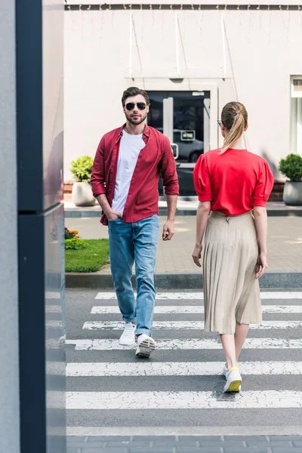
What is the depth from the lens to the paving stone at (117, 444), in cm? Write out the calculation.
Edges: (105, 446), (129, 443)
Actual size parallel to the image plane: about 12.6 cm
Size in pixels = sqrt((129 - 105)^2 + (446 - 443)^2) = 24 px
Focal length: about 810 px
Distance = focal length * actual size / size in pixels = 810 * 12.6 / 24 = 425.2 cm
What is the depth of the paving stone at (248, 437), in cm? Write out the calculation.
Edges: (223, 437), (267, 436)
Actual size parallel to the image plane: about 23.1 cm
Size in pixels = sqrt((267 - 223)^2 + (437 - 436)^2) = 44 px
Distance = focal length * actual size / size in pixels = 810 * 23.1 / 44 = 425.2 cm
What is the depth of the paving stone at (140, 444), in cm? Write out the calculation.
Edges: (131, 443), (150, 444)
Actual size parallel to the image plane: about 9.7 cm
Size in pixels = sqrt((150 - 131)^2 + (444 - 443)^2) = 19 px
Distance = focal length * actual size / size in pixels = 810 * 9.7 / 19 = 413.5 cm
